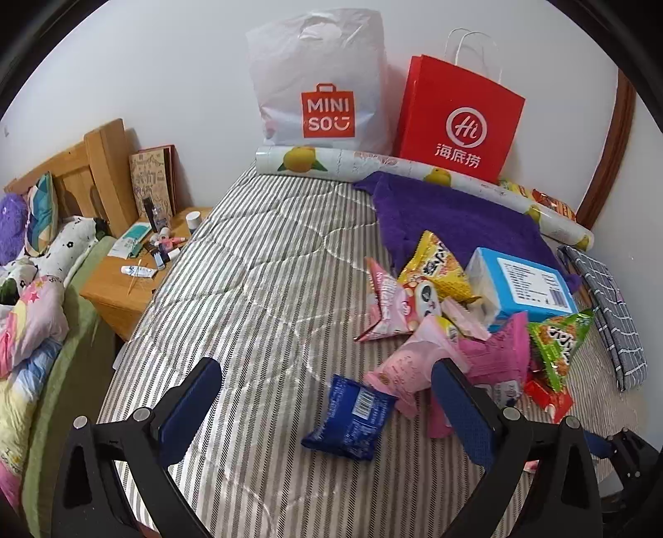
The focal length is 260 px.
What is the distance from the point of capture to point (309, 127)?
377 millimetres

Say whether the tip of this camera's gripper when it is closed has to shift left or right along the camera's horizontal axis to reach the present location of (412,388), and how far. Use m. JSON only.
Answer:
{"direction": "right", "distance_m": 0.063}

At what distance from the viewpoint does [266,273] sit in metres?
0.271

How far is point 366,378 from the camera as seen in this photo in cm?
19.9

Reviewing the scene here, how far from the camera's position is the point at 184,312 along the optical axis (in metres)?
0.224

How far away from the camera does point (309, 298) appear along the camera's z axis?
25.3cm

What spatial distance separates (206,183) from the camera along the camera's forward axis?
61.4cm

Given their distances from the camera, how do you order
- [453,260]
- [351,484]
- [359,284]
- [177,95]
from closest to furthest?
[351,484], [453,260], [359,284], [177,95]

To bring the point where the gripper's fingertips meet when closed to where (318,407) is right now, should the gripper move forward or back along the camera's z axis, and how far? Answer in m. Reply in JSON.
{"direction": "forward", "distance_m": 0.050}

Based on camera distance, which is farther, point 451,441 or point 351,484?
point 451,441

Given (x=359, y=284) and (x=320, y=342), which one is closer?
(x=320, y=342)

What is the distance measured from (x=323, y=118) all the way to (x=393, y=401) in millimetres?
426

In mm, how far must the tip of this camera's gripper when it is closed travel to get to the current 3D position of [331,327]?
102

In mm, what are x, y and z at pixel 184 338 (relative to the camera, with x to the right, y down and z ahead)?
(-131, 47, 204)

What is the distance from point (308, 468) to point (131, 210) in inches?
31.59

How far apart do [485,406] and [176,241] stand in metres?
0.644

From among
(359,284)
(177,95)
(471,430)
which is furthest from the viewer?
(177,95)

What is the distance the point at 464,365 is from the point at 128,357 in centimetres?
29.2

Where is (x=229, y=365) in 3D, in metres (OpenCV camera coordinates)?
(-0.081, 0.065, 0.194)

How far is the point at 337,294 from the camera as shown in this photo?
0.851 feet

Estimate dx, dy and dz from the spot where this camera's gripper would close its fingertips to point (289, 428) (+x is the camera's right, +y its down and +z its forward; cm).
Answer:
(-2.8, 7.0, 3.7)

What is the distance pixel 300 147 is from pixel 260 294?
0.284 metres

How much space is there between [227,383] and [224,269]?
13.3 centimetres

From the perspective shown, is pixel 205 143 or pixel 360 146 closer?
pixel 360 146

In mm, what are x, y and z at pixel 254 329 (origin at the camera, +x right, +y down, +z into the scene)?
(-66, 38, 222)

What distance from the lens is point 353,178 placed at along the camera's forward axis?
0.414 metres

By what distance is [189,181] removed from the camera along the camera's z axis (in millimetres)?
608
